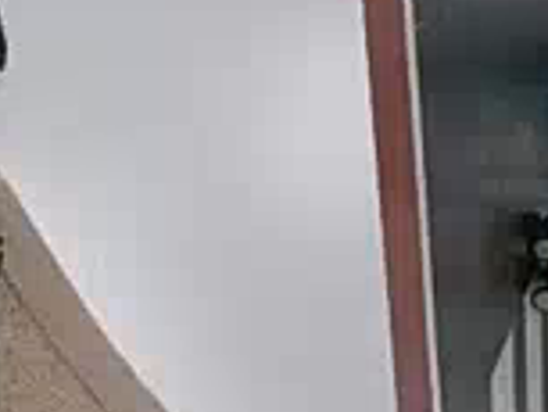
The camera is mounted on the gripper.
Question: What distance is the spot at pixel (388, 8) from the camera at, in meters? Answer in JSON.
Answer: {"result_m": 2.81}

Question: What distance is the spot at pixel (456, 127) from the camera at, in meters? Answer in JSON.
Answer: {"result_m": 3.66}

Question: What distance is the spot at pixel (453, 5) from the camera at, in meters? Answer in JSON.
Answer: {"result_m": 3.51}

Question: What distance is the spot at pixel (399, 84) from the camera at, in meters? Answer in JSON.
Answer: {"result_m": 2.94}

Question: What distance is the spot at pixel (531, 252) from the camera at, in meters? Answer in JSON.
Answer: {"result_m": 5.44}

Question: What distance is the spot at pixel (127, 209) from the camera at, in meters? Answer in JSON.
Answer: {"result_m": 0.26}

Question: Estimate the distance from the camera to the spot at pixel (478, 73). (in meters) Answer in JSON.
Answer: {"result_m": 3.95}

